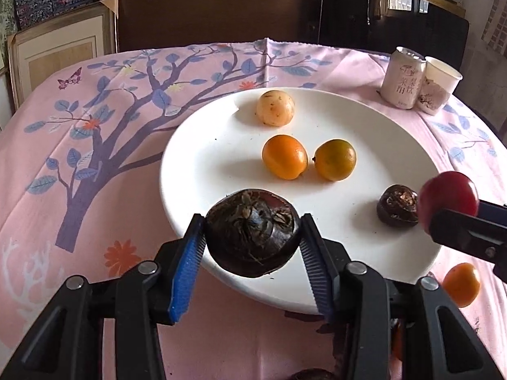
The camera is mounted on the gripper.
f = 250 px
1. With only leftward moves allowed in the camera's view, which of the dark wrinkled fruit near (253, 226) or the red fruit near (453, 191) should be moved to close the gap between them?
The red fruit
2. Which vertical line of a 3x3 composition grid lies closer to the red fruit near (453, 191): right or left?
Right
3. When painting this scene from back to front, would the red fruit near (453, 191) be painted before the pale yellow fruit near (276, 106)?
No
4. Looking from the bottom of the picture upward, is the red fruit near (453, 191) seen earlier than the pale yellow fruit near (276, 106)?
Yes
